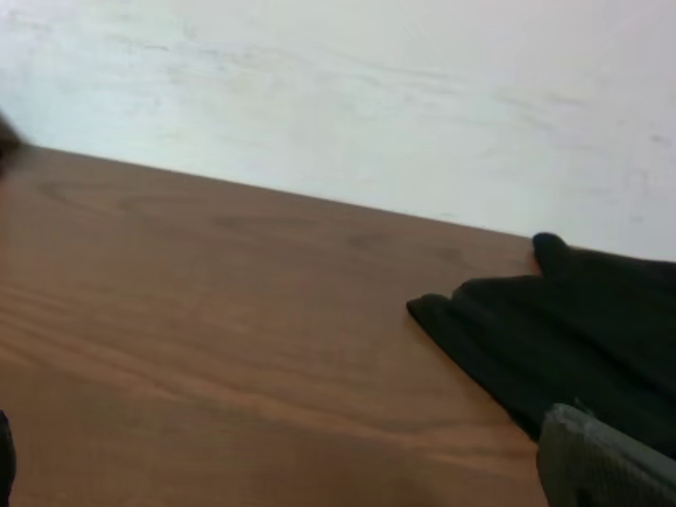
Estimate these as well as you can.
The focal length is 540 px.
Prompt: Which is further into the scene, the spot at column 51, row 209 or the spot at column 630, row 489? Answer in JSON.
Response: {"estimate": "spot at column 51, row 209"}

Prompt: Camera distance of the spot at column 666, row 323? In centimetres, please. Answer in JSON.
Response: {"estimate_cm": 49.0}

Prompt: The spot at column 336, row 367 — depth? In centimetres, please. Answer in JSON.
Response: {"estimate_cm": 37.9}

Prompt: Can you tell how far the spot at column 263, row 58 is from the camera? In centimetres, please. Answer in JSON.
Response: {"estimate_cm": 56.5}

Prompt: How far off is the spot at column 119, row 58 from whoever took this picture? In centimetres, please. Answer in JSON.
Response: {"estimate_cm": 57.3}

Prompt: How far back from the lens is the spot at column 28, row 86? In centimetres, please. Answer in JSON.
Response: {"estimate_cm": 59.2}

